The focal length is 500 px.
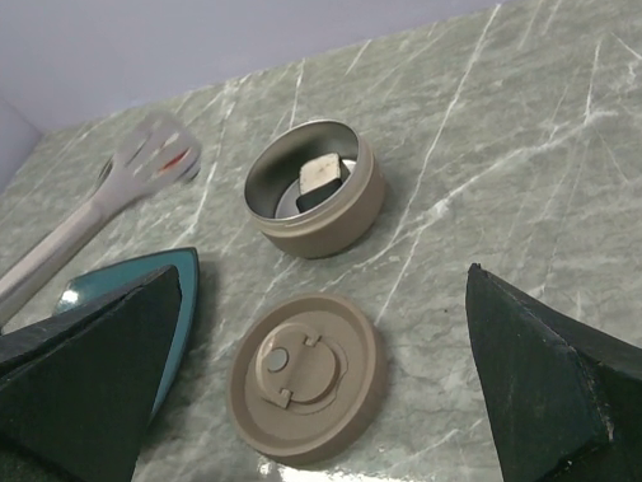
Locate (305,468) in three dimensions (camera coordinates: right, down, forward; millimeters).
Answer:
(-9, 143, 321)

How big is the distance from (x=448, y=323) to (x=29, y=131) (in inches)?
34.20

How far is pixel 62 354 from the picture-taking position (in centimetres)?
9.1

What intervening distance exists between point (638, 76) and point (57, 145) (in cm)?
82.1

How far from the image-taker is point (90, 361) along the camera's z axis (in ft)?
0.329

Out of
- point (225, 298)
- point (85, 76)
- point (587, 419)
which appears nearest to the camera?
point (587, 419)

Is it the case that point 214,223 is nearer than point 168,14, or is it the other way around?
point 214,223

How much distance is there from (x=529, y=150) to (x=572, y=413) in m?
0.342

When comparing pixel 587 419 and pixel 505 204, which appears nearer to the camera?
pixel 587 419

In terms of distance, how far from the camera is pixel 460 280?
0.347m

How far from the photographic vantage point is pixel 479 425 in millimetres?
287

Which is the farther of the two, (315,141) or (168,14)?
(168,14)

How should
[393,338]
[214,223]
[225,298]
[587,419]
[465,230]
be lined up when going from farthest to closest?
[214,223]
[225,298]
[465,230]
[393,338]
[587,419]

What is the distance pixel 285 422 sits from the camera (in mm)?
332

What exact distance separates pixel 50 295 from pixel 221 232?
23.0 cm

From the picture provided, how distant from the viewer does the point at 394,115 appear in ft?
1.583

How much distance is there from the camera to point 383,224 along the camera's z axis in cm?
40.8

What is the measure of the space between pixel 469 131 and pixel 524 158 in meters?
0.060

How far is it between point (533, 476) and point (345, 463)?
23.3cm

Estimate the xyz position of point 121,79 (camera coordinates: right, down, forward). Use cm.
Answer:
(-30.3, -24.5, 75.4)

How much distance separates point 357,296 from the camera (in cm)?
37.8

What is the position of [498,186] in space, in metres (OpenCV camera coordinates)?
(0.136, -0.042, 0.377)

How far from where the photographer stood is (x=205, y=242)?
50.0cm
